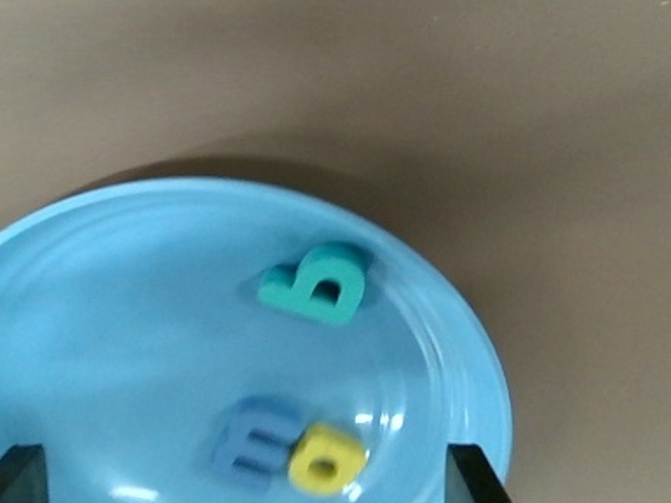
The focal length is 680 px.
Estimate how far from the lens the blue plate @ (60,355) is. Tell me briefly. Close to 0.226 metres.
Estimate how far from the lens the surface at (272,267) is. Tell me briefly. Close to 0.216 metres.
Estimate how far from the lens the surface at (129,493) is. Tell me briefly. Close to 0.254 metres.
